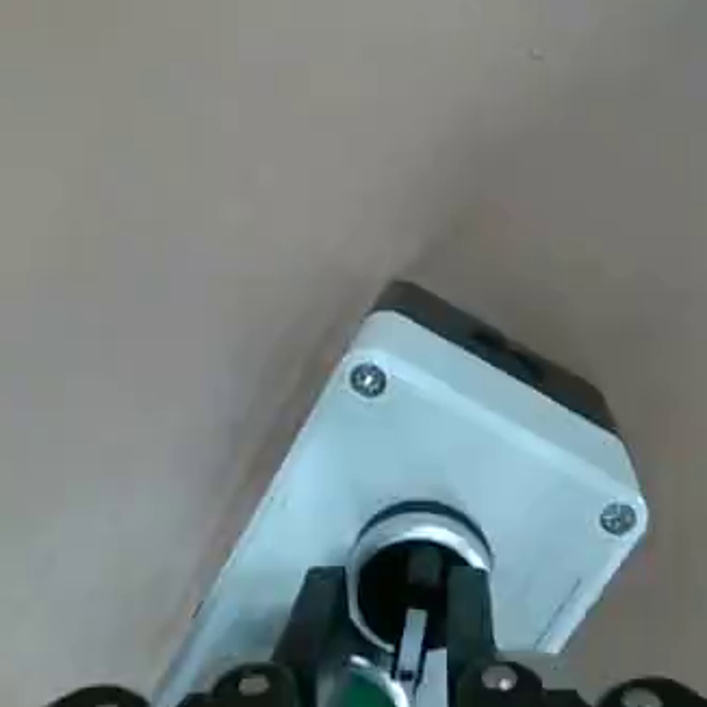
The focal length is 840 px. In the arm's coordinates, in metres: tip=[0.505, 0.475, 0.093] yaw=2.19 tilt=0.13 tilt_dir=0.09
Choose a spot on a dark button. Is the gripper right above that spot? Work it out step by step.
Dark button: pixel (417, 549)
Going straight down, the gripper lands at: (404, 601)
Offset right in the image ≈ 0.001 m
Offset up in the image ≈ 0.009 m
Image right, in the arm's axes = (cos(yaw), sin(yaw)) = (cos(2.19), sin(2.19)) = (-0.580, 0.814)
Image up, in the arm's axes = (-sin(yaw), cos(yaw)) = (-0.814, -0.580)
Move = offset right × image right + offset up × image up = 0.001 × (-0.580, 0.814) + 0.009 × (-0.814, -0.580) = (-0.008, -0.004) m
Target = tip + move = (0.505, 0.475) + (-0.008, -0.004) = (0.497, 0.471) m
Length of the move = √((-0.008)² + (-0.004)²) = 0.009 m
Lined up (within 0.02 m)? 0.009 < 0.02, so yes
